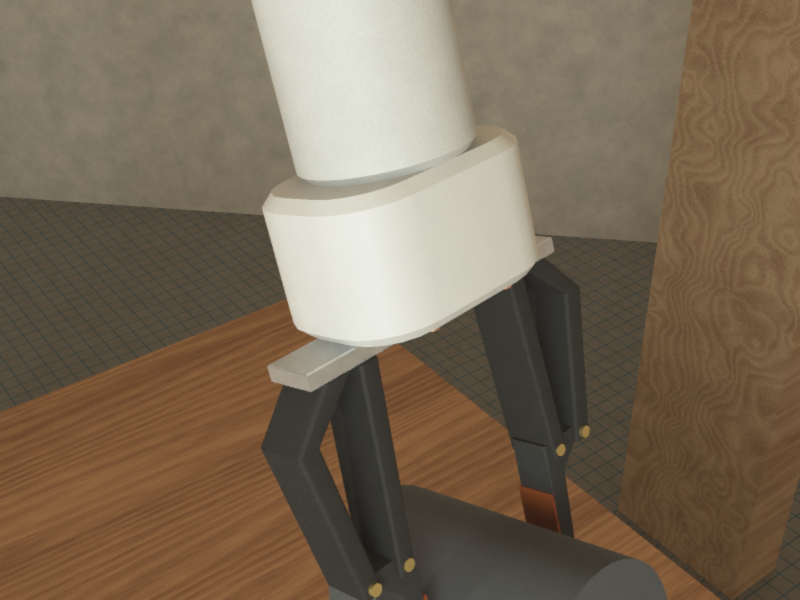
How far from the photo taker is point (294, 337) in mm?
1183

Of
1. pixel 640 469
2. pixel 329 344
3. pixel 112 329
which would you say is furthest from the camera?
pixel 112 329

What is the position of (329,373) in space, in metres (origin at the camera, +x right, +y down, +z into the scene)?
(-0.021, 0.022, 0.325)

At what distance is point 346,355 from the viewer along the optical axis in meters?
0.329

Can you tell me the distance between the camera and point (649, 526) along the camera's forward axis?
6.497 ft

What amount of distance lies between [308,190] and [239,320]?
895mm

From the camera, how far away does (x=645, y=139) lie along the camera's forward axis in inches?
105.97

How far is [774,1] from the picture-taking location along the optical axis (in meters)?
1.392

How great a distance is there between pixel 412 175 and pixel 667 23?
2.368 metres

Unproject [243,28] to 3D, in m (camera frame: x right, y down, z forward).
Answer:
(-0.386, -0.669, 2.687)

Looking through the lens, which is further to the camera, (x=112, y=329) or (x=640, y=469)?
(x=112, y=329)

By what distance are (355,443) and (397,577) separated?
0.156 feet

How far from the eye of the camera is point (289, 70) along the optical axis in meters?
0.315

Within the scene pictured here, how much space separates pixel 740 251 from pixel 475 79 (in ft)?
4.022

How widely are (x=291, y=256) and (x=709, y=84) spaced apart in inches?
51.65

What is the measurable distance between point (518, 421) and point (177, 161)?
2.634 metres

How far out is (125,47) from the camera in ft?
9.065

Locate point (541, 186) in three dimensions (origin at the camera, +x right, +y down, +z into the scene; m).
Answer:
(0.364, -0.292, 2.806)

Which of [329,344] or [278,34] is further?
[329,344]

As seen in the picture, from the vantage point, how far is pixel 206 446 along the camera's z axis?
40.87 inches

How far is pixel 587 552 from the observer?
0.367 metres

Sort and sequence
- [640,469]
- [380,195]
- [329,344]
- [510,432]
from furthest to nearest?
1. [640,469]
2. [510,432]
3. [329,344]
4. [380,195]
